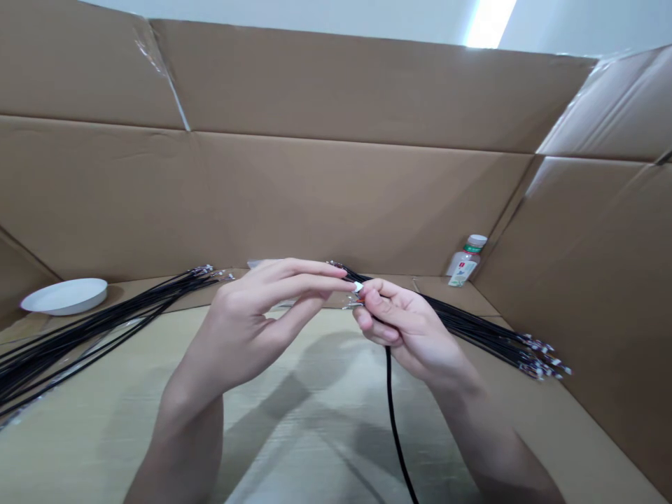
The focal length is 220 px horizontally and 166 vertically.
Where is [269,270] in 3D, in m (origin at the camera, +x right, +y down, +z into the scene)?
(-0.049, 0.018, 0.165)

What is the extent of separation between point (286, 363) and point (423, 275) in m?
0.491

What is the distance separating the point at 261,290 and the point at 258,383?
1.167ft

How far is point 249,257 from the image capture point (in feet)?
2.118

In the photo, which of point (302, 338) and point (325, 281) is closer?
point (325, 281)

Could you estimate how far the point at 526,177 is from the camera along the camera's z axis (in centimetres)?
47.7

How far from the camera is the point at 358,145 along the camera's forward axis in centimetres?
46.1

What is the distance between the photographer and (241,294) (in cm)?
13.8

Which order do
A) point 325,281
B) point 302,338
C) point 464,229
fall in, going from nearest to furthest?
point 325,281
point 302,338
point 464,229

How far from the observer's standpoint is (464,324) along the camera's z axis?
0.473 meters

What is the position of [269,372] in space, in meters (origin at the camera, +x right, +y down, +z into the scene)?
(-0.115, 0.281, 0.384)

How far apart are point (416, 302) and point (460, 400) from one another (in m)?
0.114

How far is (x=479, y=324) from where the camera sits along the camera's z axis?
0.466 meters

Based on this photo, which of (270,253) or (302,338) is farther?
(270,253)

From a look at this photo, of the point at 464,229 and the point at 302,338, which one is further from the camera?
the point at 464,229

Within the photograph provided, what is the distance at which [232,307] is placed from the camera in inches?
5.29

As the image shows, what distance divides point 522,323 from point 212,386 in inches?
23.86

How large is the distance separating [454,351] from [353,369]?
287 millimetres

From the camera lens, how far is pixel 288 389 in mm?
358

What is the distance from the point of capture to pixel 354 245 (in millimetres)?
625

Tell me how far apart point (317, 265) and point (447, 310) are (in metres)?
0.469

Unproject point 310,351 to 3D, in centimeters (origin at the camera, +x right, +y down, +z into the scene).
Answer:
(-4.8, 25.4, 41.7)

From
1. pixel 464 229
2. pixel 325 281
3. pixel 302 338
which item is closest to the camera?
pixel 325 281
